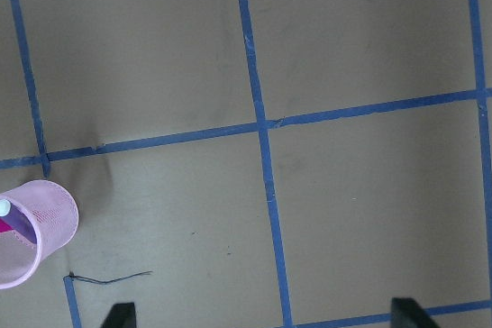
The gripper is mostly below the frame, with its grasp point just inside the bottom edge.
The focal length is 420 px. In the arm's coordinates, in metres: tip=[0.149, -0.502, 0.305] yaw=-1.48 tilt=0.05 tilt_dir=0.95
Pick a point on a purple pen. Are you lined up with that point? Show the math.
Purple pen: at (3, 208)
Where the gripper would land: (251, 194)
Offset right in the image: about -0.213 m
Offset up in the image: about 0.008 m, ignoring height (the point only appears below the landing spot because of the viewpoint)
Image right, in the arm's axes = (cos(yaw), sin(yaw)) = (cos(-1.48), sin(-1.48)) = (0.091, -0.996)
Image up, in the arm's axes = (-sin(yaw), cos(yaw)) = (0.996, 0.091)
Move = offset right * image right + offset up * image up = -0.213 * (0.091, -0.996) + 0.008 * (0.996, 0.091) = (-0.011, 0.213) m
Goal = tip + move = (0.149, -0.502) + (-0.011, 0.213) = (0.138, -0.289) m
Length of the move = sqrt((-0.011)^2 + 0.213^2) = 0.213 m
Lined up (within 0.02 m)? 0.213 >= 0.02, so no
